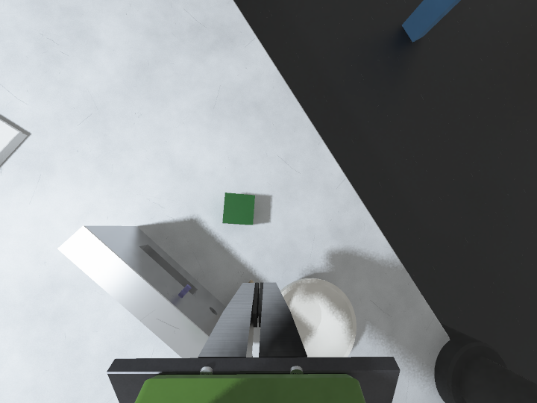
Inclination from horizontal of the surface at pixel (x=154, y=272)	90 deg
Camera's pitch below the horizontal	78 deg
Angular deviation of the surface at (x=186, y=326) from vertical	90 deg
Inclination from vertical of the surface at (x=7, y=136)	90 deg
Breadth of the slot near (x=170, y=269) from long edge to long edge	0.024 metres
